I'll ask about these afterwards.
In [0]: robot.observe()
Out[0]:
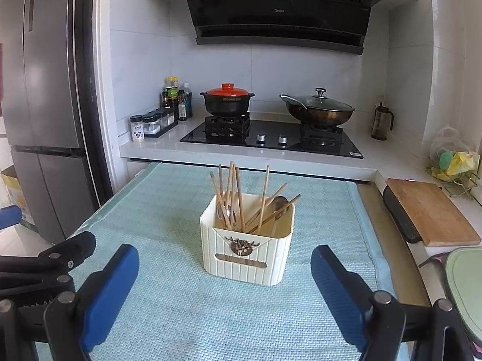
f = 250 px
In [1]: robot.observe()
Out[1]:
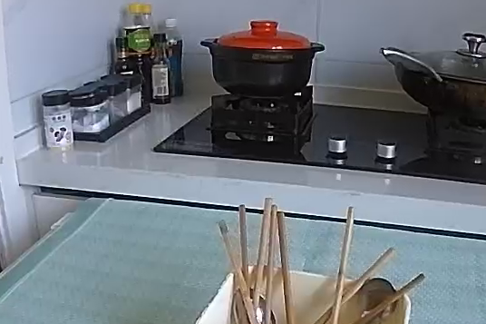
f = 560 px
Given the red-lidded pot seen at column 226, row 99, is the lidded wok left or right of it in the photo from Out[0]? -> Right
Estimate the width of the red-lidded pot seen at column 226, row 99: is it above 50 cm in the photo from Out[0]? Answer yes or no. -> No
